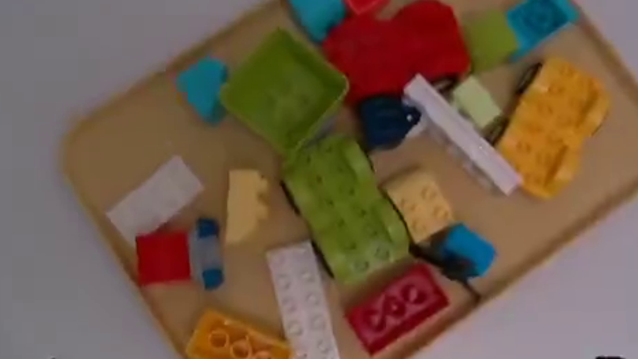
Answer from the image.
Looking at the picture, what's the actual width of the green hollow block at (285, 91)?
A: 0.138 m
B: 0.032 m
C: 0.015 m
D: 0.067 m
D
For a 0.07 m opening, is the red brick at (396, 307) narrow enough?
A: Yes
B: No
A
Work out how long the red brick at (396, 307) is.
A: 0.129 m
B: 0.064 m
B
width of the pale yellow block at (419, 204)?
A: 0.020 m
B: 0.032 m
B
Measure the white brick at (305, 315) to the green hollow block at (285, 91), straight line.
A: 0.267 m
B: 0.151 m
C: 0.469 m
B
